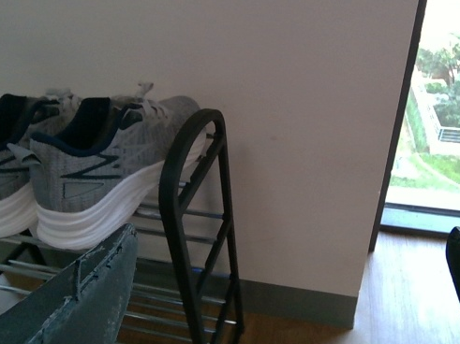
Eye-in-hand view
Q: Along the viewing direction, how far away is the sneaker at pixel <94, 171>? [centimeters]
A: ~35.4cm.
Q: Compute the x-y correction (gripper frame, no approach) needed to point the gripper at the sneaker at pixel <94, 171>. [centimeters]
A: 16.8cm to the left, 12.3cm down.
